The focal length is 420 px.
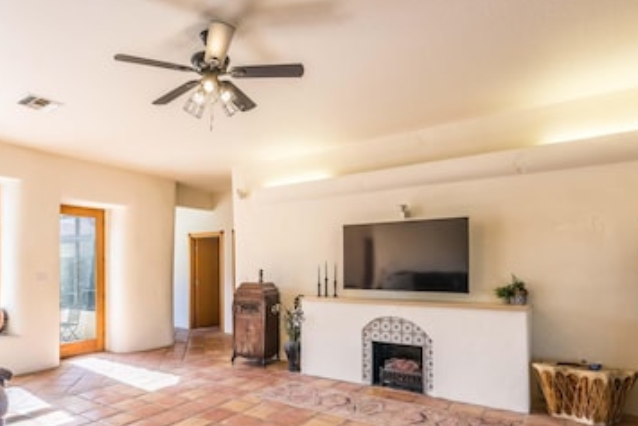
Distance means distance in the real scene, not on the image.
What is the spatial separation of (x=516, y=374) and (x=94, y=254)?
5718 millimetres

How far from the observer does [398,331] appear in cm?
446

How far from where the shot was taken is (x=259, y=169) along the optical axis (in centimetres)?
607

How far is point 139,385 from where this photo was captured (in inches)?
162

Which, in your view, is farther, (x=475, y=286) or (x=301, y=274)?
(x=301, y=274)

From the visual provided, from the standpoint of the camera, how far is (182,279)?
839cm

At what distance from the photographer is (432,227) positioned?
15.5ft

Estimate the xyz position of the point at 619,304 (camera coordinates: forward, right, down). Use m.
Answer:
(4.00, 2.54, 0.85)

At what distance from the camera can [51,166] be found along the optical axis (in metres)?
5.20

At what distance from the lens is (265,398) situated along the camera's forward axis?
3.87 meters

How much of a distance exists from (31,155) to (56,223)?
0.90 meters

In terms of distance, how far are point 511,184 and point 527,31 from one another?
1.72 meters

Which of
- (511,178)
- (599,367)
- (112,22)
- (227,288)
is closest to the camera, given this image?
(112,22)

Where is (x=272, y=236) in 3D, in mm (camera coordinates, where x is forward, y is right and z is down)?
(5873, -716, 372)

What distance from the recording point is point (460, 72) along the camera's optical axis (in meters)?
3.71

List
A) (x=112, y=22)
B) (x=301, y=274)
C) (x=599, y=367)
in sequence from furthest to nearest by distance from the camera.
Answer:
1. (x=301, y=274)
2. (x=599, y=367)
3. (x=112, y=22)

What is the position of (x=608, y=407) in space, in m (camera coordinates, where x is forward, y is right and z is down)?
(3.52, 2.24, 1.58)

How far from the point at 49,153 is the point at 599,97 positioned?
599 cm

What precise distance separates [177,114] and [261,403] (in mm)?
2926

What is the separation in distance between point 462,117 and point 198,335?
5.72 metres

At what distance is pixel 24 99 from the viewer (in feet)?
11.9

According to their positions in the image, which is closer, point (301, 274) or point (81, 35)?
point (81, 35)

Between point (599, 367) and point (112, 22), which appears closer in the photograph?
point (112, 22)
